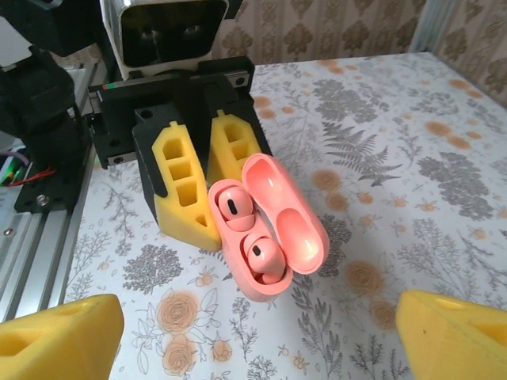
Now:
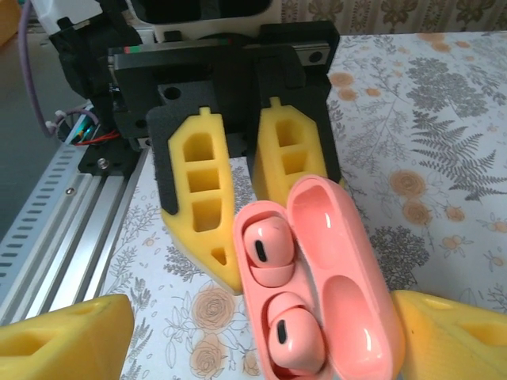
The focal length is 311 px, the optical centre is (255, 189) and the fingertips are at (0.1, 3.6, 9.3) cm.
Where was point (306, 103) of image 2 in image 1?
[241, 111]
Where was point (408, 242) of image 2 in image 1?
[334, 226]
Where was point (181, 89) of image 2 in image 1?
[152, 110]
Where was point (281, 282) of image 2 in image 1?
[248, 226]
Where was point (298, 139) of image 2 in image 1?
[240, 136]
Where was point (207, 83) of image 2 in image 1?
[171, 104]
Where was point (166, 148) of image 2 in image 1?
[151, 152]
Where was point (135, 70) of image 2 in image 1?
[116, 101]
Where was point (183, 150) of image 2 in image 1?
[163, 151]
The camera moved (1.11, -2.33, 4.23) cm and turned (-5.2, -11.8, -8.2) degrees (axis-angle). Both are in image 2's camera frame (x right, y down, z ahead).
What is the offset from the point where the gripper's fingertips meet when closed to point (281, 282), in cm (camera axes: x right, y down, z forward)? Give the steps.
Match in image 1: (248, 226)
Lens distortion: small
Without the rotation = (248, 226) rotated by (5.2, 11.8, 8.2) degrees = (309, 201)
Parallax in y = 201 - 282 = -81 px
Pixels from centre = 201 - 189 = 12 px
Depth = (focal length × move down - pixels from centre × move ahead) / parallax = (311 × (-2.33) - 12 × 4.23) / (-81) = (-724.63 - 50.76) / (-81) = -775.39 / (-81) = 9.6 cm
Right of the camera = (x - centre x) × depth / focal length = (281 - 255) × 9.6 / 311 = 0.8 cm
Down from the camera = (y - centre y) × depth / focal length = (282 - 189) × 9.6 / 311 = 2.9 cm
From the fingertips = (right, down, depth) - fingertips = (0.8, 2.9, 9.6) - (0.1, 3.6, 9.3) = (0.7, -0.7, 0.3) cm
Would closing now pinch that exact spot? maybe
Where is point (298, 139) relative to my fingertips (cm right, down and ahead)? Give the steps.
Match in image 1: (240, 136)
Lens distortion: small
Without the rotation = (240, 136) rotated by (5.2, 11.8, 8.2) degrees = (315, 108)
Parallax in y = 108 - 139 = -31 px
Pixels from centre = 108 - 189 = -81 px
Depth = (focal length × move down - pixels from centre × move ahead) / parallax = (311 × (-2.33) - (-81) × 4.23) / (-31) = (-724.63 - (-342.63)) / (-31) = -382 / (-31) = 12.3 cm
Right of the camera = (x - centre x) × depth / focal length = (298 - 255) × 12.3 / 311 = 1.7 cm
Down from the camera = (y - centre y) × depth / focal length = (139 - 189) × 12.3 / 311 = -2.0 cm
From the fingertips = (right, down, depth) - fingertips = (1.7, -2.0, 12.3) - (0.1, 3.6, 9.3) = (1.6, -5.6, 3.0) cm
Would closing now pinch that exact spot? no
